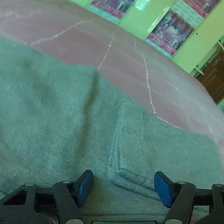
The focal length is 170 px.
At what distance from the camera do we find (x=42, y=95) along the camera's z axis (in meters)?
0.176

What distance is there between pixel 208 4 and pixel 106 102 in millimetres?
2117

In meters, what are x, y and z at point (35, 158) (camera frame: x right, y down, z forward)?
(-0.062, 0.035, 0.122)

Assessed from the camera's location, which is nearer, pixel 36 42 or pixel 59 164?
pixel 59 164

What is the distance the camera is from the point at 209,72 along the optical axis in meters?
2.410

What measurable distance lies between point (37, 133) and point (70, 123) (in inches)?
1.55

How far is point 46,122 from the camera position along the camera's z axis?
153 mm

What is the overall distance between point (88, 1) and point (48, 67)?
179.0 centimetres

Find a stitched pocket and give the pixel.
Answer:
[131,136]

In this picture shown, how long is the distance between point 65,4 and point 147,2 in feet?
3.712

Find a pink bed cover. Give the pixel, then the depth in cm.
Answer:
(84, 39), 45.6 cm

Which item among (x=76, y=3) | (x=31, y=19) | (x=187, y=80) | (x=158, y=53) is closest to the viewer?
(x=31, y=19)

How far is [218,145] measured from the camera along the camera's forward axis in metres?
0.438

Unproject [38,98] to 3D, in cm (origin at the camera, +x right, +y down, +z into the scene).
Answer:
(-7.8, -1.6, 17.0)

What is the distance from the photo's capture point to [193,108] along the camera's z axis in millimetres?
567

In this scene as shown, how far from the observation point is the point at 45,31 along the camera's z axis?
37.0 cm

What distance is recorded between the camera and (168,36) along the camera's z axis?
1.783 m

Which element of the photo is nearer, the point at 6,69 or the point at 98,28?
the point at 6,69

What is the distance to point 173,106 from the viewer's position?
0.437m
